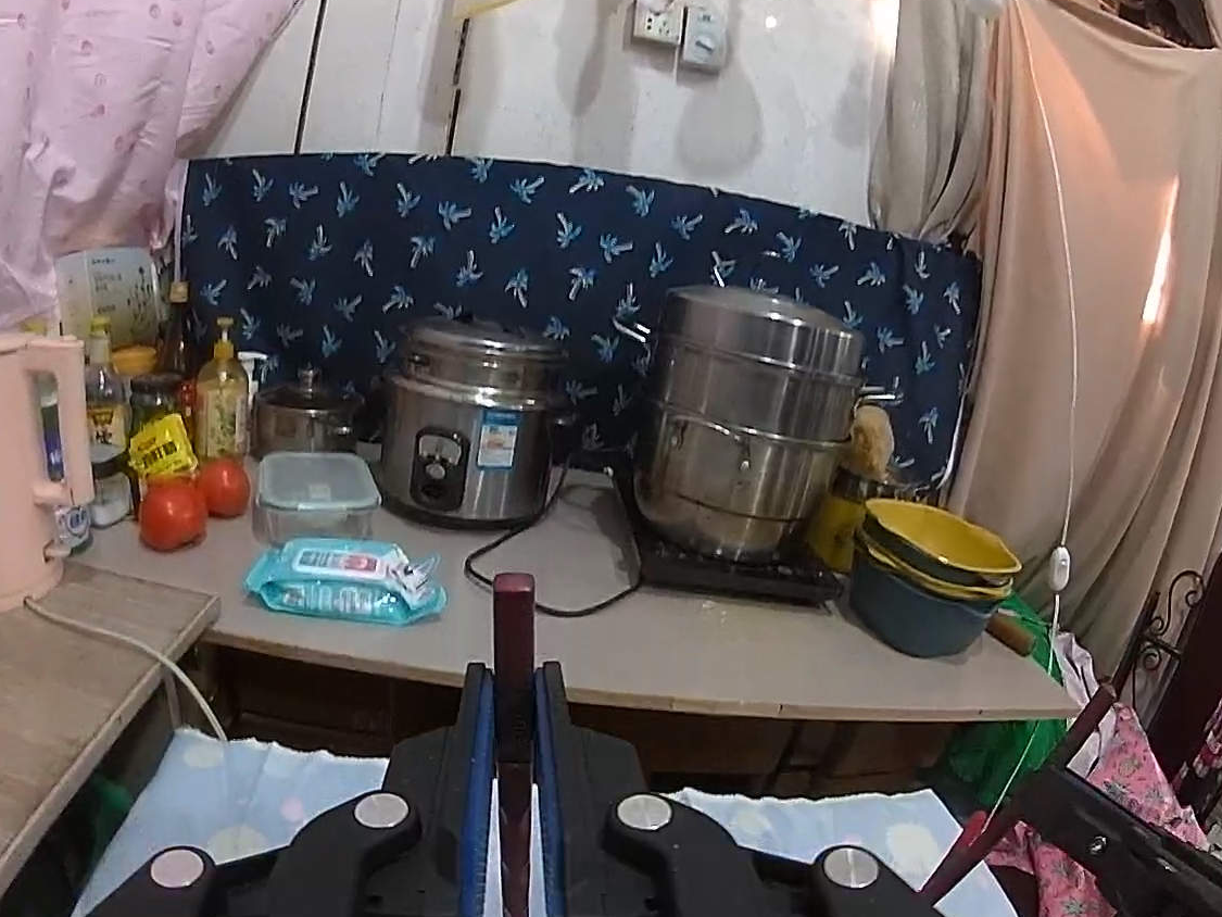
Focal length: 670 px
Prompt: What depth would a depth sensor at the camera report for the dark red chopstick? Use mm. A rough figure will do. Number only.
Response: 117

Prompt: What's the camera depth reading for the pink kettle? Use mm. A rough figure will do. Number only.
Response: 464

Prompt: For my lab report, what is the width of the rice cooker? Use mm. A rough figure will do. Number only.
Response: 219

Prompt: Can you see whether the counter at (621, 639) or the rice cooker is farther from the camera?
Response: rice cooker

